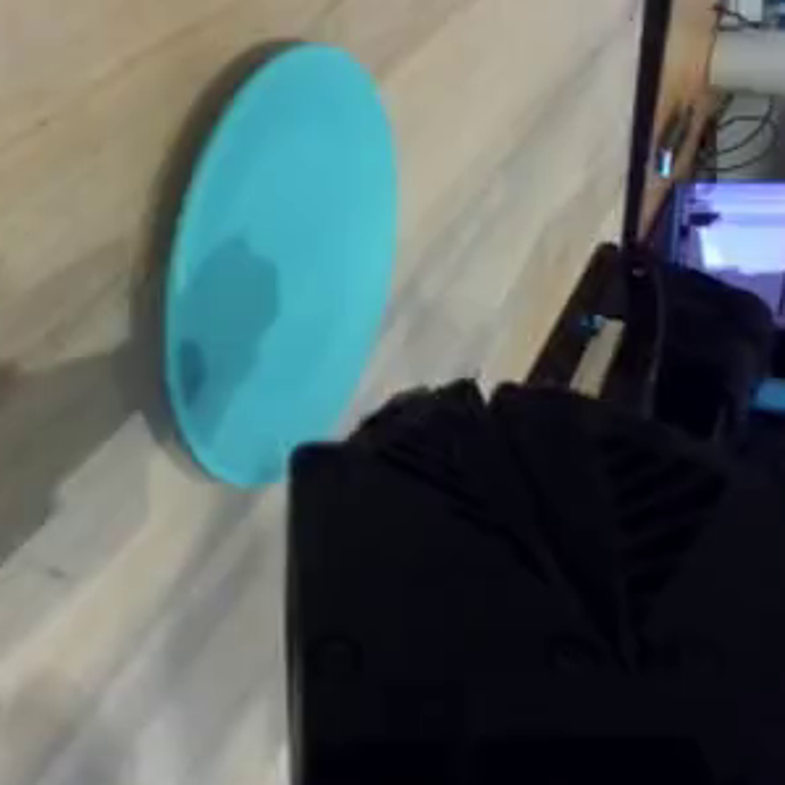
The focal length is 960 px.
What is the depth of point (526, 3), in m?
0.381
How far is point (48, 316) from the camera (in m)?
0.180
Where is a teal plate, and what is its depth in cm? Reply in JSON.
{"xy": [279, 282], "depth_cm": 24.3}
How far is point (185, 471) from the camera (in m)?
0.233
